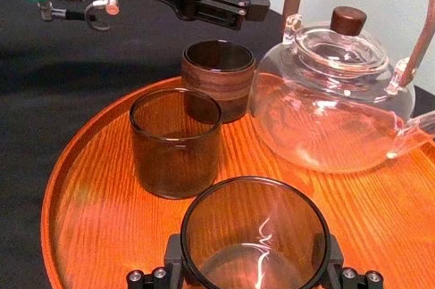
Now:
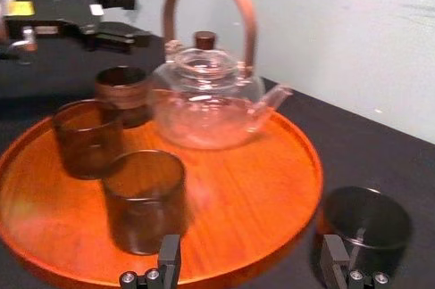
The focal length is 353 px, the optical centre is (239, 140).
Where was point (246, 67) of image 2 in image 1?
[409, 69]
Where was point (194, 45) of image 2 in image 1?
[326, 25]
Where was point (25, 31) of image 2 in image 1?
out of view
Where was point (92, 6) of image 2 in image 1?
out of view
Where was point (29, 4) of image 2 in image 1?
out of view
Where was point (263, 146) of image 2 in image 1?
[397, 176]
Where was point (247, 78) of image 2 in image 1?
[404, 86]
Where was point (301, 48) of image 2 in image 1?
out of view
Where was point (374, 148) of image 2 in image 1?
out of view
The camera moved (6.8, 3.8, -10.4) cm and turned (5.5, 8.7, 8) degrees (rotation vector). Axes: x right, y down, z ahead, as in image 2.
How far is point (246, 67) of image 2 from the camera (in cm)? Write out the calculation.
In image 1: (409, 69)
Lens distortion: small
Corrected for the turn = (409, 69) rotated by (-5.5, -8.7, -8) degrees = (337, 89)
Disparity in x = 337 - 246 = 91 px
Pixels from centre = 337 - 239 = 98 px
Depth = (focal length × move right - pixels from centre × move ahead) / disparity = (353 × 6.8 - 98 × (-10.4)) / 91 = (2400.4 - (-1019.2)) / 91 = 3419.6 / 91 = 37.6 cm
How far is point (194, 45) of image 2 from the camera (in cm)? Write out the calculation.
In image 1: (326, 25)
Lens distortion: small
Corrected for the turn = (326, 25) rotated by (-5.5, -8.7, -8) degrees = (256, 57)
Disparity in x = 256 - 194 = 62 px
Pixels from centre = 256 - 239 = 17 px
Depth = (focal length × move right - pixels from centre × move ahead) / disparity = (353 × 6.8 - 17 × (-10.4)) / 62 = (2400.4 - (-176.8)) / 62 = 2577.2 / 62 = 41.6 cm
